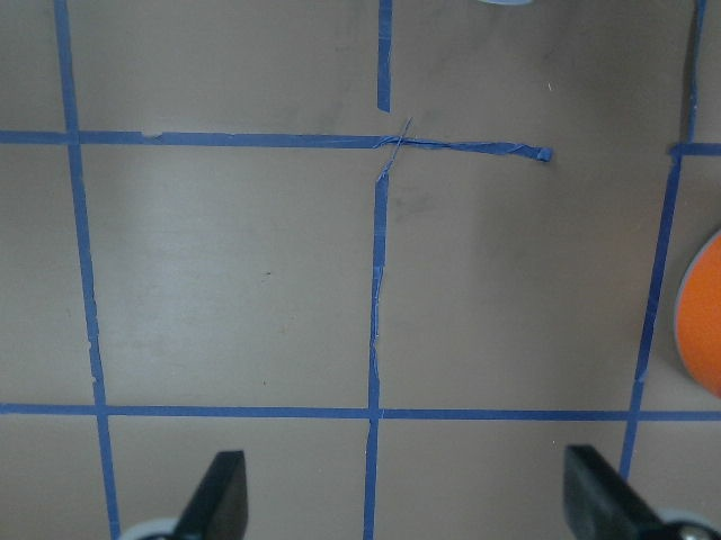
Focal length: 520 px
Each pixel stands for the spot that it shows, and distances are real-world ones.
Compute the norm of the vector from pixel (577, 257) to pixel (284, 194).
about 0.247 m
Distance of pixel (37, 380) from the lens?
about 0.454 m
Compute the norm of the vector from pixel (303, 131) to pixel (37, 380).
about 0.317 m
camera to pixel (577, 257) distance pls
about 0.435 m
Give me the range from the camera to pixel (236, 250).
about 0.430 m
Based on this photo, what's the distance between pixel (325, 56) and pixel (685, 374)?
about 0.408 m
